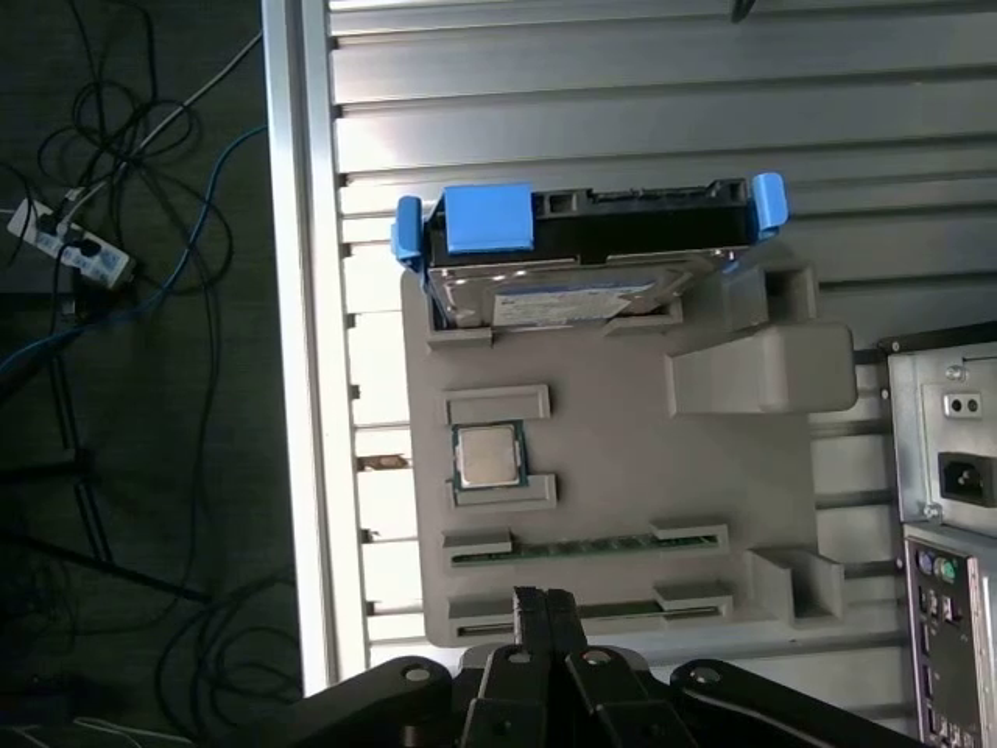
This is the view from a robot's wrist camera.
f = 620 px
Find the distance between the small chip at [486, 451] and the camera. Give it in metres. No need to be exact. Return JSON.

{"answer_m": 0.32}

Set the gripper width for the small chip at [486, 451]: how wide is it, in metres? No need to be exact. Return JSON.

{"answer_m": 0.03}

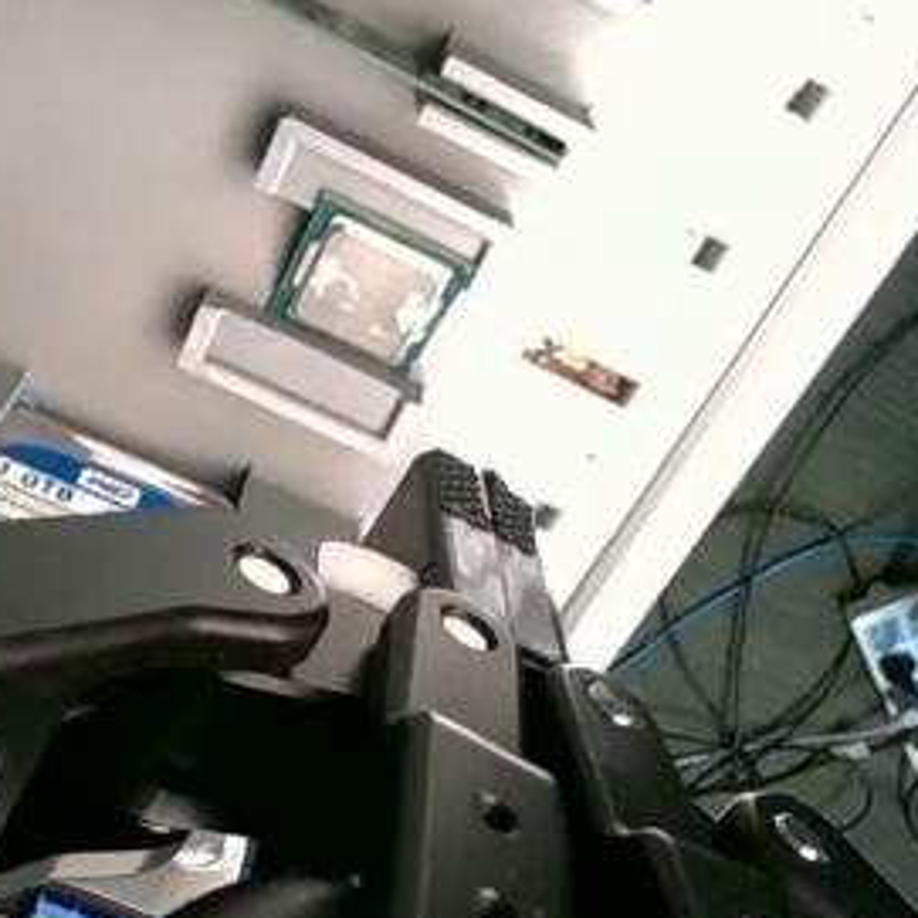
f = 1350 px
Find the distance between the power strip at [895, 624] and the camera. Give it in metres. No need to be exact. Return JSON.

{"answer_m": 1.30}

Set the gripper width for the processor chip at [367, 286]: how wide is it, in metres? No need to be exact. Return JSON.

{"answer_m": 0.04}

